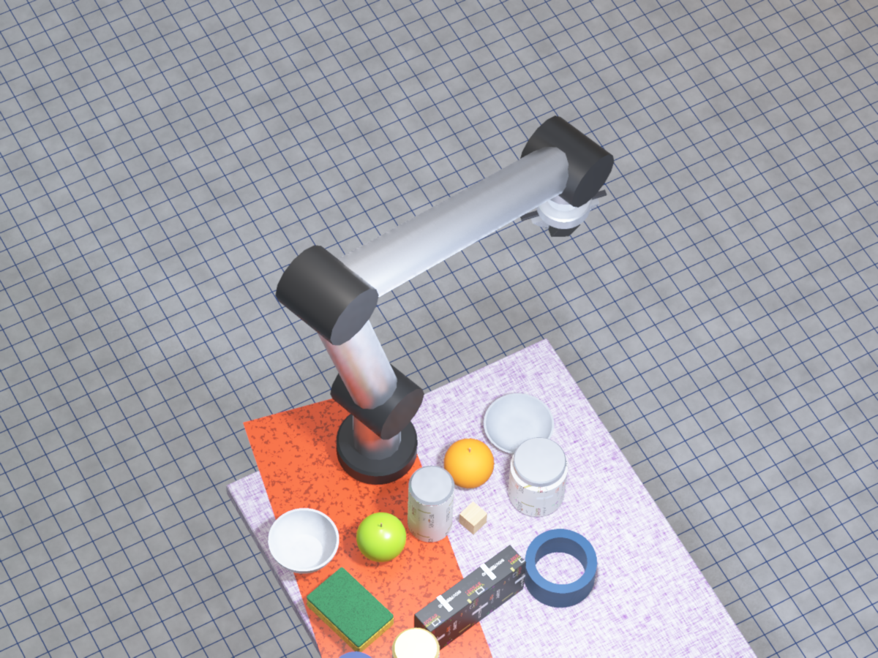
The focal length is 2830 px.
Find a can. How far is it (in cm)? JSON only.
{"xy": [430, 504], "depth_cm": 405.4}
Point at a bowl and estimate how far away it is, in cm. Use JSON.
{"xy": [304, 540], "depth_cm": 414.8}
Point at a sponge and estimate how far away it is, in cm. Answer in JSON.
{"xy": [350, 610], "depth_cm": 406.3}
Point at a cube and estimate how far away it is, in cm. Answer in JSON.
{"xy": [473, 517], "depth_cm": 414.6}
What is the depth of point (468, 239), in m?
3.879
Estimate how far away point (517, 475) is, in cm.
411.2
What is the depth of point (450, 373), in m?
5.296
